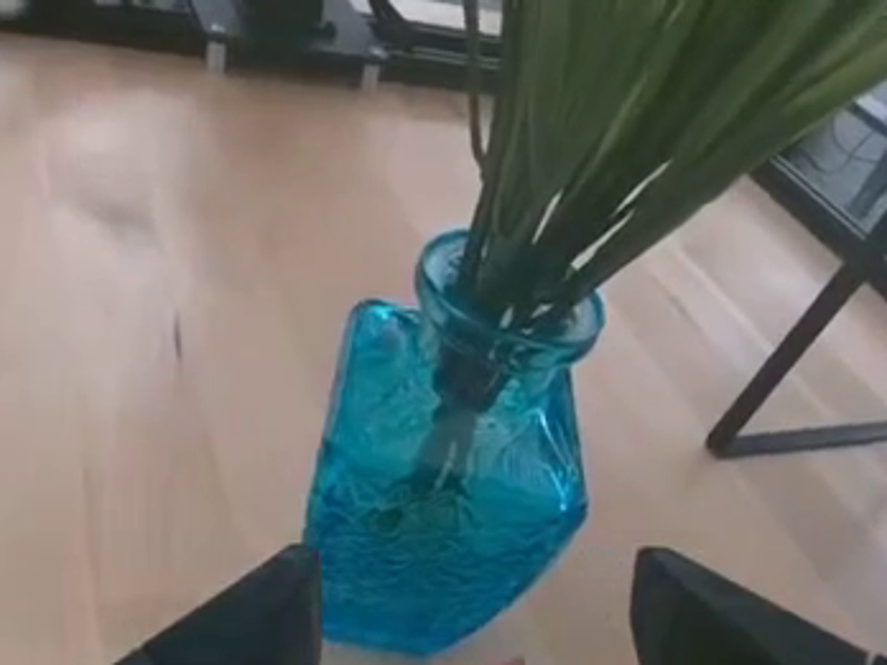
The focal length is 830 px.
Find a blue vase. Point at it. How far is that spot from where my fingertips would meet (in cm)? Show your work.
Where the fingertips would meet: pixel (480, 598), depth ≈ 10.9 cm
Blue vase: pixel (449, 500), depth ≈ 20.2 cm
Forward = object depth − fingertip depth = 20.2 − 10.9 = 9.3 cm
Right of the fingertips ≈ 0.2 cm
Down from the fingertips ≈ -0.8 cm
Straight-line distance = √(forward² + right² + down²) = √(9.3² + 0.2² + (-0.8)²) = 9.3 cm
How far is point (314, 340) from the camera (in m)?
0.365
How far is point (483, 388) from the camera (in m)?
0.191
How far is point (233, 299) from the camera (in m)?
0.370
